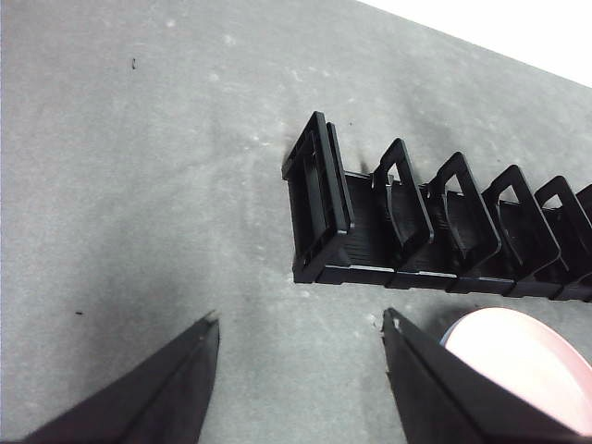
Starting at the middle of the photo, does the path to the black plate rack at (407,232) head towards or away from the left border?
Away from

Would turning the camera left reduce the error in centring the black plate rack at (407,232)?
No

